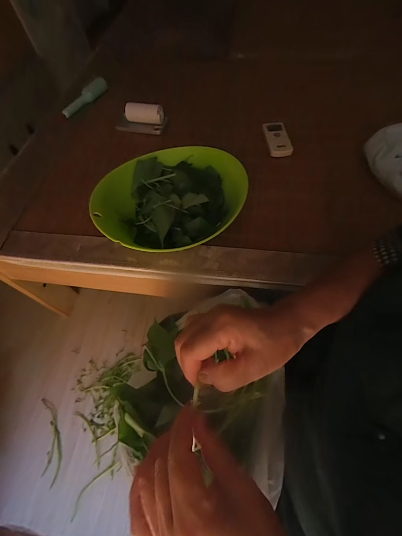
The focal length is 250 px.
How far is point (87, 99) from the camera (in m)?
0.793
